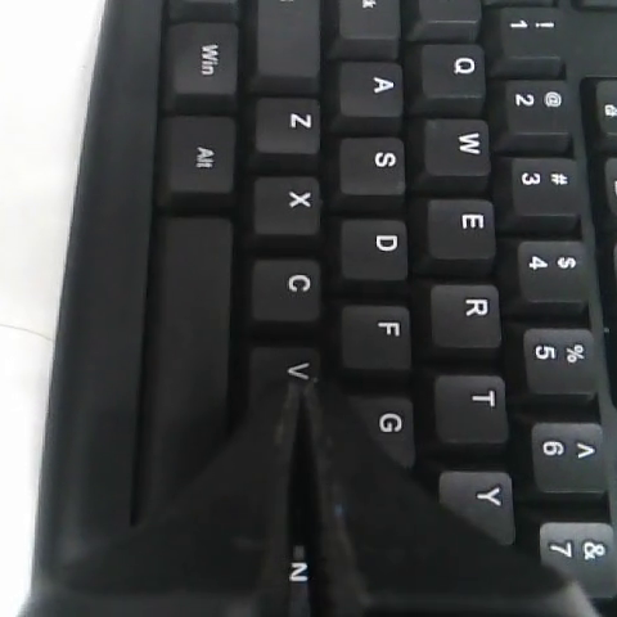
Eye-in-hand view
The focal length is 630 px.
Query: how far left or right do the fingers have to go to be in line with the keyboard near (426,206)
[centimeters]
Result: 2.8 centimeters right, roughly.
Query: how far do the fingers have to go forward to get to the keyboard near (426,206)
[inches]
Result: It's 1.3 inches.
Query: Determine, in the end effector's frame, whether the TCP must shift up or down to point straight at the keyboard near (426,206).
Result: You'd move up.
